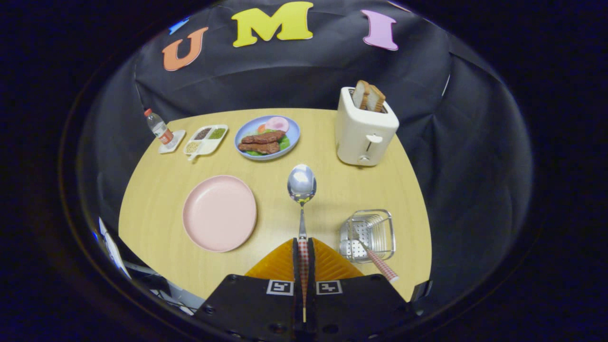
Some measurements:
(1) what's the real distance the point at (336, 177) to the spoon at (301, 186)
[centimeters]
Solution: 21.2 cm
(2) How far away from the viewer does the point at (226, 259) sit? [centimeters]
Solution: 24.9 cm
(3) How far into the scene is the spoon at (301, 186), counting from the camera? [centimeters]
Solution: 19.1 cm
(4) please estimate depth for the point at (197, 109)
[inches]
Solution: 23.8 in
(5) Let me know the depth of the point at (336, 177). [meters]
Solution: 0.387 m
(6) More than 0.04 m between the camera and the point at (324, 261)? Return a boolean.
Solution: true
